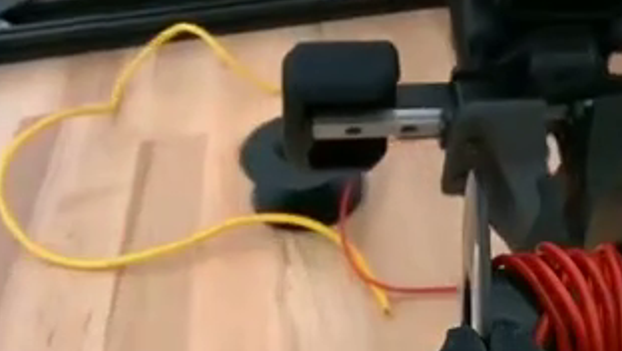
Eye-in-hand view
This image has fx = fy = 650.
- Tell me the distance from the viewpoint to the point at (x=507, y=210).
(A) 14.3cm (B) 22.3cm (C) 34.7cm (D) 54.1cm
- B
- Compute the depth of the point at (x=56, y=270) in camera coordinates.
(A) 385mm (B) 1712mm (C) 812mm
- A
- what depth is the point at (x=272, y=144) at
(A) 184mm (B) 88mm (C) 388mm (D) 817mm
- C
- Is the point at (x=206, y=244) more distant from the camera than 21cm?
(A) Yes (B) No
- A
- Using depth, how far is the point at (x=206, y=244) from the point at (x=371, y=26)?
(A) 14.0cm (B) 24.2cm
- B
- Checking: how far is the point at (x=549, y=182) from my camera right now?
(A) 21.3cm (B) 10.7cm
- A
